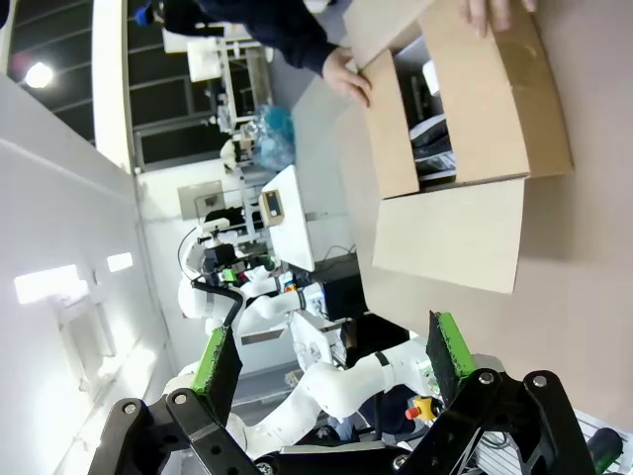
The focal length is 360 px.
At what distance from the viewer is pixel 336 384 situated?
861mm

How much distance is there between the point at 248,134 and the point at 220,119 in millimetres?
612

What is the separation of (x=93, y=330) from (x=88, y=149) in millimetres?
1918

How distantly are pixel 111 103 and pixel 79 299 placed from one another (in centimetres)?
346.1

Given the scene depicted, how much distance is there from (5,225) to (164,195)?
3.483m

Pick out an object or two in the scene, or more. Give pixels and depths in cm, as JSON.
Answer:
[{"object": "box", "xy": [465, 139], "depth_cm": 40.8}]

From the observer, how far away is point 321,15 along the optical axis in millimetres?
2721

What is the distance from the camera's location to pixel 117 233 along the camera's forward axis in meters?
3.701

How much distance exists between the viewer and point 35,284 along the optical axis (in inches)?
71.38

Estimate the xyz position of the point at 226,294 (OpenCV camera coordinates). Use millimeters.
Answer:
(-218, 117, 840)

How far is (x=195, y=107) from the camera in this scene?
5.149 metres

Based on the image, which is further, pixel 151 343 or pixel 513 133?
pixel 151 343

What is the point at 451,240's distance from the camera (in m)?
0.466

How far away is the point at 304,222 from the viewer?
1.802m

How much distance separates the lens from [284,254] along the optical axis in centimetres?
230.6

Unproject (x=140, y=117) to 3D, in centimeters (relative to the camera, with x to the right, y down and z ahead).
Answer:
(-271.5, -197.3, 487.4)

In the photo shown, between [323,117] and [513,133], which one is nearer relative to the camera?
[513,133]

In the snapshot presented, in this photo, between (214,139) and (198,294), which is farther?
(214,139)
